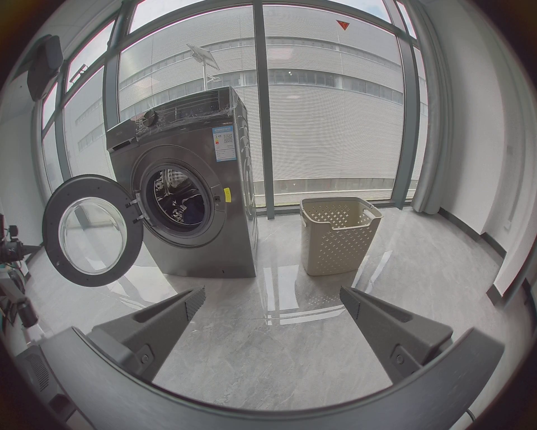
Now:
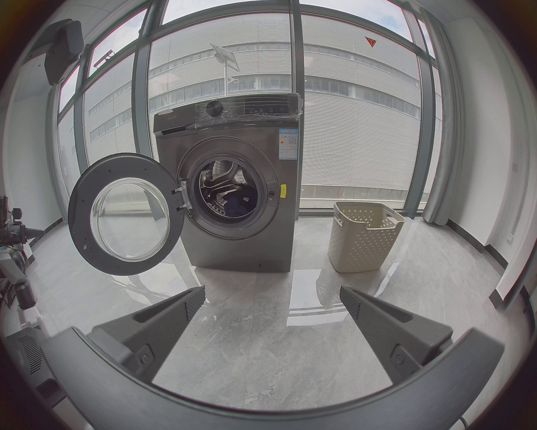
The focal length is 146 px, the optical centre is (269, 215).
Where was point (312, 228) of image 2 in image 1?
[288, 227]
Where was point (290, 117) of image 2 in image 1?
[221, 113]
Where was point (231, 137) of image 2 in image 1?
[168, 144]
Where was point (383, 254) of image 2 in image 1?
[360, 254]
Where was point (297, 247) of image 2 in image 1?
[269, 249]
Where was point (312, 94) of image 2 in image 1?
[278, 85]
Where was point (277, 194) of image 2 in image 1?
[222, 198]
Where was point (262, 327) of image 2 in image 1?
[222, 335]
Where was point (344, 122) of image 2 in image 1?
[317, 112]
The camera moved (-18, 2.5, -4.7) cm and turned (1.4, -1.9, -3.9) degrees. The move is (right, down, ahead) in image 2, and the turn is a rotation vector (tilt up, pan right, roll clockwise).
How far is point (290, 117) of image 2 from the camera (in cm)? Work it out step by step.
Same point in image 1: (221, 113)
Lens distortion: too large to triangulate
Estimated depth ≈ 42.8 cm
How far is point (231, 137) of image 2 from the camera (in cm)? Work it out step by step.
Same point in image 1: (168, 144)
Lens distortion: too large to triangulate
Estimated depth ≈ 47.1 cm
